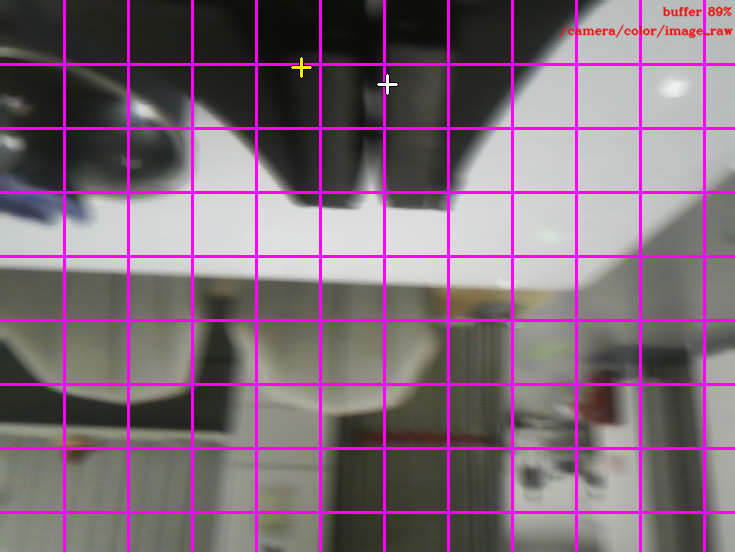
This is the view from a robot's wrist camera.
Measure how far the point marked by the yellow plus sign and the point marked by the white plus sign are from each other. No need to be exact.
12 millimeters
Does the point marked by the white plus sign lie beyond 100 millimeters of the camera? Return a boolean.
false
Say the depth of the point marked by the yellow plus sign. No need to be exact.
77 millimeters
